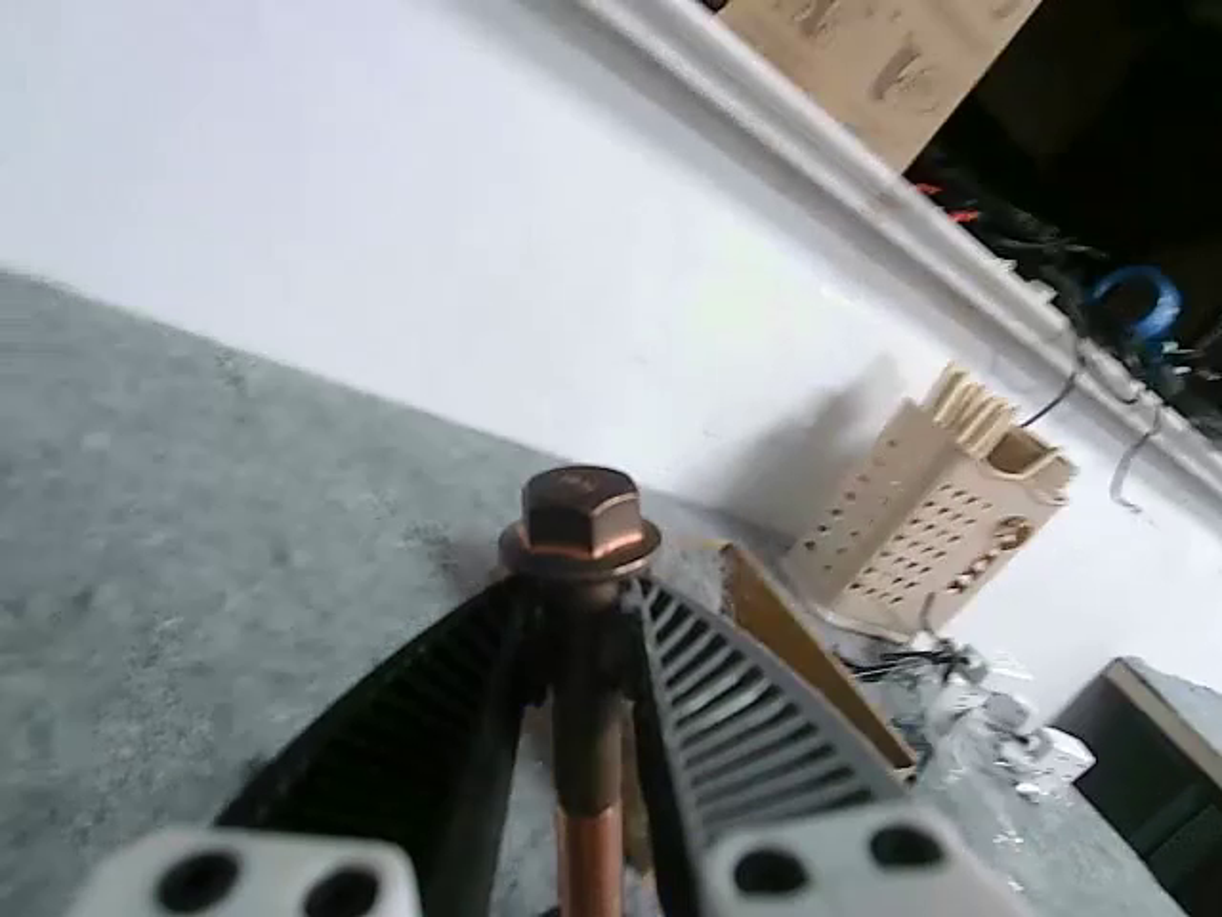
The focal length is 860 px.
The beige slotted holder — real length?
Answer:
I'd put the beige slotted holder at 20.0 cm.
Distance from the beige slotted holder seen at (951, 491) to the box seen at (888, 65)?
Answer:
Straight line: 28.6 cm.
